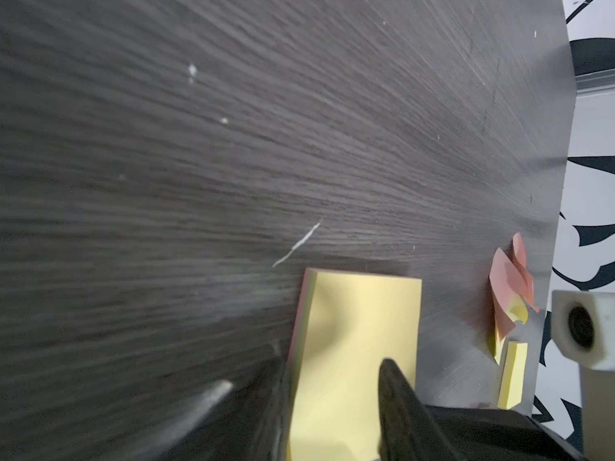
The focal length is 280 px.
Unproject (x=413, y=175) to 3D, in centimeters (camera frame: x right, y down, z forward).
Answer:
(5.5, -2.7, 13.7)

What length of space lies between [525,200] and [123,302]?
1.294 feet

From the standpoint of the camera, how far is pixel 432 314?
0.573ft

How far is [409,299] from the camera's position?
12.8 cm

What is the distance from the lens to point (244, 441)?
0.212 feet

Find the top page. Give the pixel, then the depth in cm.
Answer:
[351, 325], 10.6 cm

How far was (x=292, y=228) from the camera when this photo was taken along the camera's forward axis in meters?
0.09

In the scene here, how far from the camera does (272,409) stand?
0.255 feet

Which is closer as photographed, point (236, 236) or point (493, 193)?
point (236, 236)

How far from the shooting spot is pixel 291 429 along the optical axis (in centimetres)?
9.1

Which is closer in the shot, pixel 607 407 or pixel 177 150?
pixel 177 150

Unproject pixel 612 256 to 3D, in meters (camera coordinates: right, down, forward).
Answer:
(0.634, 0.052, 0.526)

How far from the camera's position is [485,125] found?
19.8 cm

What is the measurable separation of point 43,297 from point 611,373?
19.0cm

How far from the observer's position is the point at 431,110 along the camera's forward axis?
0.14 m

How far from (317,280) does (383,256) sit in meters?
0.05

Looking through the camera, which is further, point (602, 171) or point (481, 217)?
point (602, 171)

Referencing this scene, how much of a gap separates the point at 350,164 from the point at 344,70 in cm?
3.2
